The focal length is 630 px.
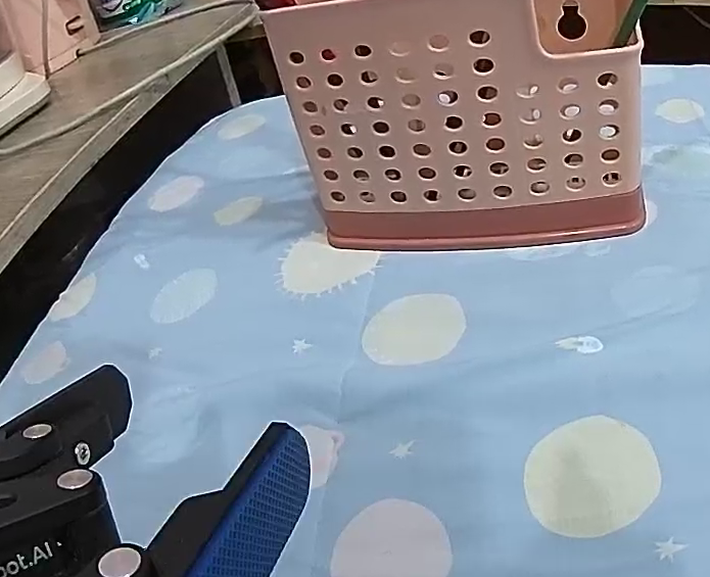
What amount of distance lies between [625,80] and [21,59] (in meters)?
0.661

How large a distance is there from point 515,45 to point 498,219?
9.9 centimetres

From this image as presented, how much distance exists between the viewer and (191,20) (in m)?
0.664

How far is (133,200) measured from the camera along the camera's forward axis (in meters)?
0.501

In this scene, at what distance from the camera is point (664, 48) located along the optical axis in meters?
0.612

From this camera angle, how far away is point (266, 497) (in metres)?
0.104

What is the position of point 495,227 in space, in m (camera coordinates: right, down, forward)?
(0.075, -0.033, 0.331)

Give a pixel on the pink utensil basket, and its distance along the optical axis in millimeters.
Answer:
(474, 116), 291 millimeters

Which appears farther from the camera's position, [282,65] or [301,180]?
[301,180]

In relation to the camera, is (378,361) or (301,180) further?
(301,180)

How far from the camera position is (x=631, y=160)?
292 mm

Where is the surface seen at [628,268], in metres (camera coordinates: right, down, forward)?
(0.135, -0.010, 0.294)

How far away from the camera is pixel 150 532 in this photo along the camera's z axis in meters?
0.263

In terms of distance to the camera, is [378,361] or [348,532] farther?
[378,361]

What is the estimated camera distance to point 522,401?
25.6 cm

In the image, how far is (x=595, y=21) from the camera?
296 millimetres

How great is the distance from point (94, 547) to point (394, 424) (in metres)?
0.177

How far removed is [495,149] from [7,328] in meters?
0.378
